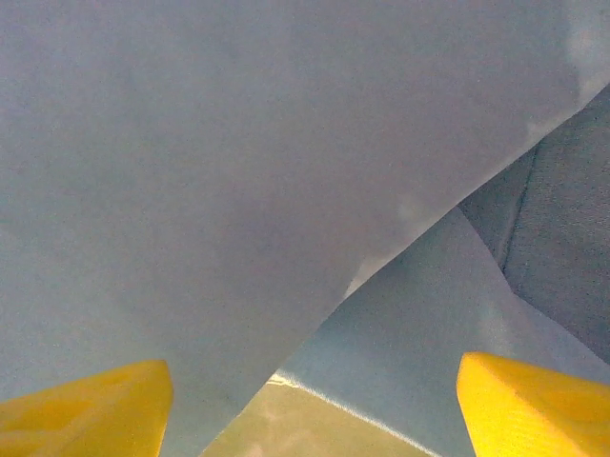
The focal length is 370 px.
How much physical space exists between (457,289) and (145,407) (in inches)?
4.11

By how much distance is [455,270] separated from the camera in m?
0.134

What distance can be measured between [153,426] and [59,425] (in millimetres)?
20

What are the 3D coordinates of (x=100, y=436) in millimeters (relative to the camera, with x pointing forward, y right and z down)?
(65, -37, 37)

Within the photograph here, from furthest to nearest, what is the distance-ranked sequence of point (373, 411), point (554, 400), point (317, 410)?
point (317, 410)
point (373, 411)
point (554, 400)

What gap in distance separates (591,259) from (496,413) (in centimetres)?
8.4

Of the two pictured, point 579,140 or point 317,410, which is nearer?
point 579,140

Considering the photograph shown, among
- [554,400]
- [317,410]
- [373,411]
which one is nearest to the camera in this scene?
[554,400]

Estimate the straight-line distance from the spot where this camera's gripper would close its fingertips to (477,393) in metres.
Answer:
0.038

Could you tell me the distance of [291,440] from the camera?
6.35 inches

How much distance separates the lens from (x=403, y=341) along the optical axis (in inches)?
5.12

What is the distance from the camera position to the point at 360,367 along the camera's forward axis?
0.129 m

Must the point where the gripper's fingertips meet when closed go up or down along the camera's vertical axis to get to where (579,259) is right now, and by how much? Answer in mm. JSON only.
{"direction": "up", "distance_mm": 26}

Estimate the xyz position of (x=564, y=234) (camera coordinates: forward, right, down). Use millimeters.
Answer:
(130, 91, 2)

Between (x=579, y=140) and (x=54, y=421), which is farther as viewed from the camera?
(x=579, y=140)

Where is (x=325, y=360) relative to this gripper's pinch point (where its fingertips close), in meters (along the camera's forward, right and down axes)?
(0.038, 0.005, 0.010)

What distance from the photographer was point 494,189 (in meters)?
0.135

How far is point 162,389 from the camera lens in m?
0.090

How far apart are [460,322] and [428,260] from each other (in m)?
0.024

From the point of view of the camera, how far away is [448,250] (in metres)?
0.135

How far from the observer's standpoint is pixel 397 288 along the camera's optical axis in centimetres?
13.4

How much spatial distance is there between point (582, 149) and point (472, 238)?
0.047 m

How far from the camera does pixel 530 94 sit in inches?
5.12

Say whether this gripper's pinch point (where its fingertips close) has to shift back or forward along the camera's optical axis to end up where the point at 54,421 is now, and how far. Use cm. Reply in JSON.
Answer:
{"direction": "back", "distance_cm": 2.1}

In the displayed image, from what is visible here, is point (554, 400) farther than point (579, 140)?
No

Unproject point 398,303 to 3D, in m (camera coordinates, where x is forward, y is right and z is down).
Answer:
(0.133, 0.033, 0.027)
